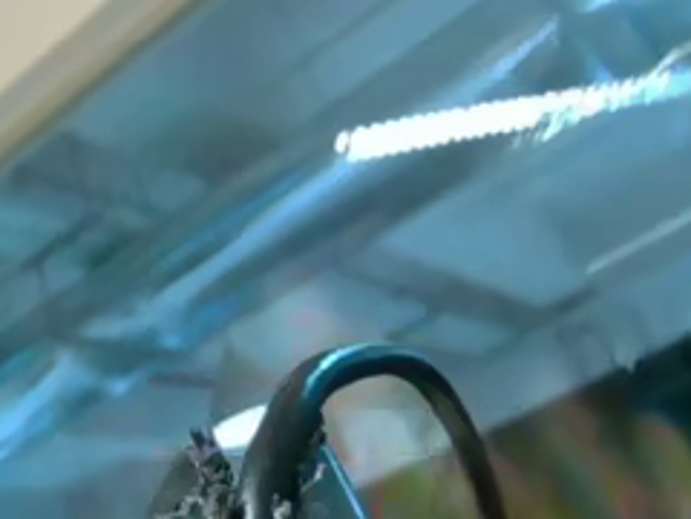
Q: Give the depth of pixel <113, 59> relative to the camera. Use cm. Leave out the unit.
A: 91.2
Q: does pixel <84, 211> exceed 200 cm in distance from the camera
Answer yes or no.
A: No.
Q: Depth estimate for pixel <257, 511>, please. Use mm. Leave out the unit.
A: 83
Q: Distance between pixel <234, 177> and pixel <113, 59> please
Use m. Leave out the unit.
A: 0.188
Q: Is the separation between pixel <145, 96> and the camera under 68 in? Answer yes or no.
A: Yes.
